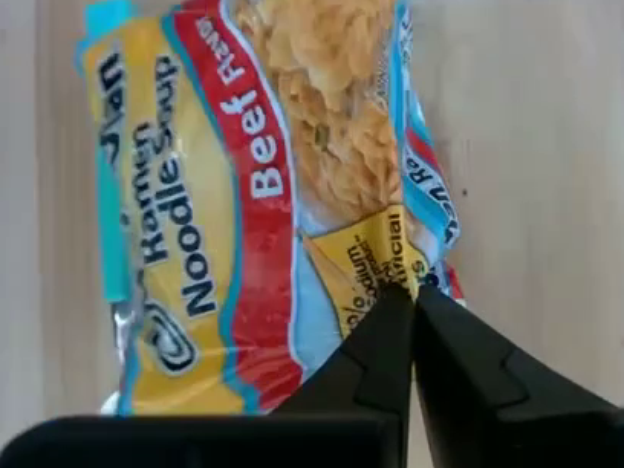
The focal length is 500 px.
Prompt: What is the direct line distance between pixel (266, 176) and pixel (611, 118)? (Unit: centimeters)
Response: 9 centimeters.

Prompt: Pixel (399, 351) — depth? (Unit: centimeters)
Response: 7 centimeters.

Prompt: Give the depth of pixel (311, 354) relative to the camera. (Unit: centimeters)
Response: 11 centimeters.

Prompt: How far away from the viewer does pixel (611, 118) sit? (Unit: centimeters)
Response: 13 centimeters.

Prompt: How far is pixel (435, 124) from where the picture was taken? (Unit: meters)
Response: 0.15 meters.

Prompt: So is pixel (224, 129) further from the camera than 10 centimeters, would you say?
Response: Yes.

